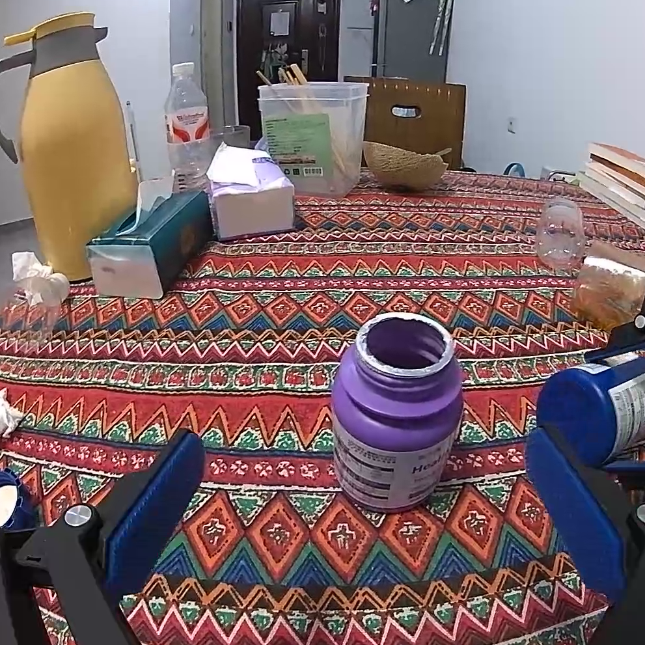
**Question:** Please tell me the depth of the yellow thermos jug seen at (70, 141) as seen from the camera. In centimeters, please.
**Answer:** That's 30.2 cm.

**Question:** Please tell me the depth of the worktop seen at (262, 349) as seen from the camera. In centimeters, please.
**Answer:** That's 31.0 cm.

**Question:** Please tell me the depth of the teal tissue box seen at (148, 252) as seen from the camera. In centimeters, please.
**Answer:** That's 32.9 cm.

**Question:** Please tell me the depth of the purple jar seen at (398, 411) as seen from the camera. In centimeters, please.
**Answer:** That's 15.9 cm.

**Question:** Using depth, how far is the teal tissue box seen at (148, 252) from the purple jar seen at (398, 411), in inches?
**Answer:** About 11.4 in apart.

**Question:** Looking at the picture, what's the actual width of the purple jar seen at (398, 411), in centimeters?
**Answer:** Around 5.8 cm, I'd say.

